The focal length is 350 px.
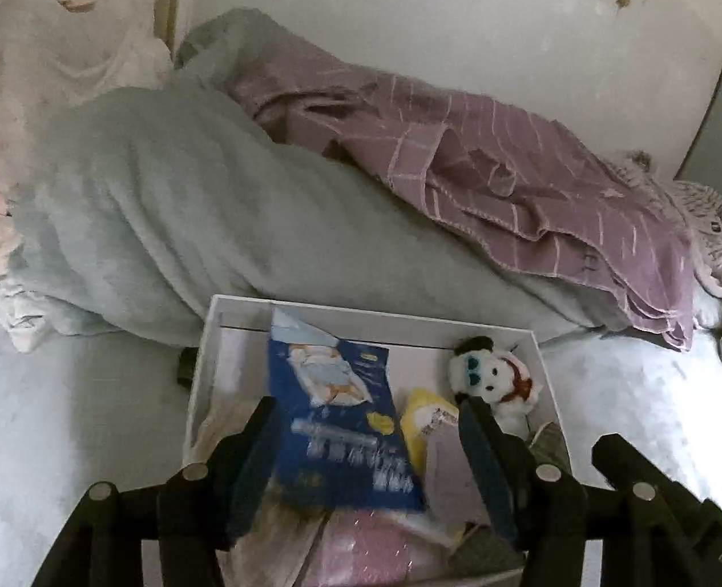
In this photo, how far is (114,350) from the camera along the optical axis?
0.238 metres

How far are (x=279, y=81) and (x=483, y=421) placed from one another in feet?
1.754

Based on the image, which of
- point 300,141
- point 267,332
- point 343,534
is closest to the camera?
point 343,534

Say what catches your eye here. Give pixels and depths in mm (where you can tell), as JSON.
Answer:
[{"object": "grey-green blanket", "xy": [163, 204], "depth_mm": 204}, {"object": "blue packet", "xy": [340, 421], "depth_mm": 184}, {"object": "purple striped blanket", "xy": [505, 158]}, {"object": "white box", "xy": [360, 317], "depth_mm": 252}, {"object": "plush dog", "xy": [494, 375], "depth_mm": 248}]

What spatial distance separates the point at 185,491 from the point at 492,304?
25.6cm

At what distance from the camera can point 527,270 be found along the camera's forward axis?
0.852 ft

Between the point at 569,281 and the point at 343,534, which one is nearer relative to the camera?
the point at 343,534

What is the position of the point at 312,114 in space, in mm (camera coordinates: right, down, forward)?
(-58, -213, 375)

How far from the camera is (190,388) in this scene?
23.7 centimetres

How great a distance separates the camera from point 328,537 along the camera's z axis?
15.7 centimetres

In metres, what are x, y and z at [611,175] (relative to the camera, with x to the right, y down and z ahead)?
(0.553, -0.273, 0.601)

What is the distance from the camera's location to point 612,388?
327 mm

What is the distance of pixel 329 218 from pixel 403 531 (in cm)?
21.0

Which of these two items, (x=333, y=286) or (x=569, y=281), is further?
(x=569, y=281)

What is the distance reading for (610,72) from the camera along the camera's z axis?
0.751 meters

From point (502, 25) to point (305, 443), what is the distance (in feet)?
3.560

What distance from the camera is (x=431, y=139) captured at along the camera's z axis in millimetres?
257

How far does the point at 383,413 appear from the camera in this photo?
20.4 cm
